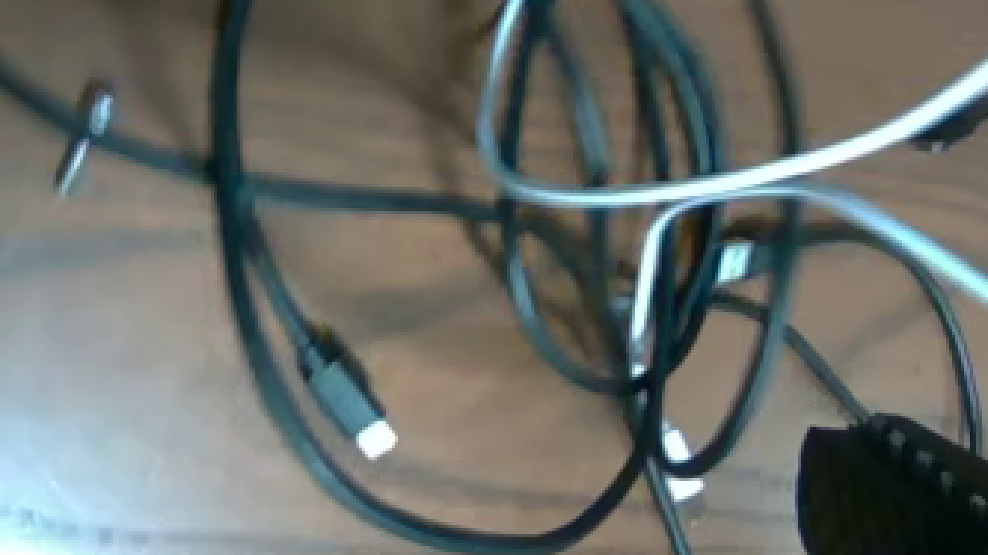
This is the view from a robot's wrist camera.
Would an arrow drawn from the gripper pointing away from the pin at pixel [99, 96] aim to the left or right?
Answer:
right
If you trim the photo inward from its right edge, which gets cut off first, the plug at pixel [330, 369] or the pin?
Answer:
the plug
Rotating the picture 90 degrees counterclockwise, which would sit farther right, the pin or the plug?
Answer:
the plug
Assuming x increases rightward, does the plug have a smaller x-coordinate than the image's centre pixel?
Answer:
yes
